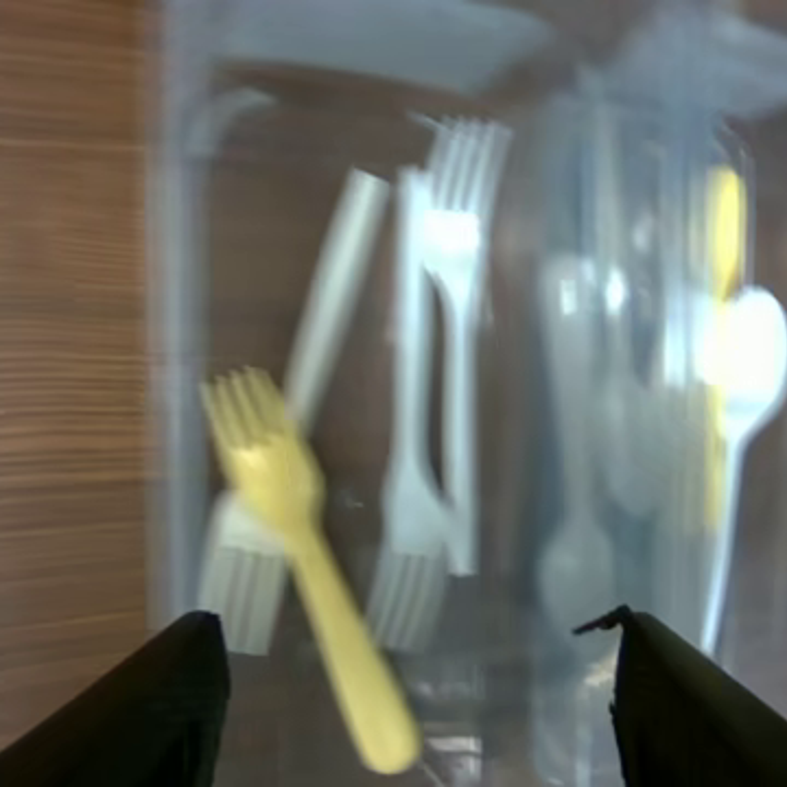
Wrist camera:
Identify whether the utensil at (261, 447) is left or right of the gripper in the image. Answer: Left.
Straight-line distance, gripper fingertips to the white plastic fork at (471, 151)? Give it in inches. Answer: 8.6 inches.
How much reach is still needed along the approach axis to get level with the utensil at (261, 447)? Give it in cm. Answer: 14.3 centimeters.
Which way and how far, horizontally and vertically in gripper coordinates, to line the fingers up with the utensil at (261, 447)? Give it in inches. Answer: Left by 2.2 inches and down by 2.1 inches.
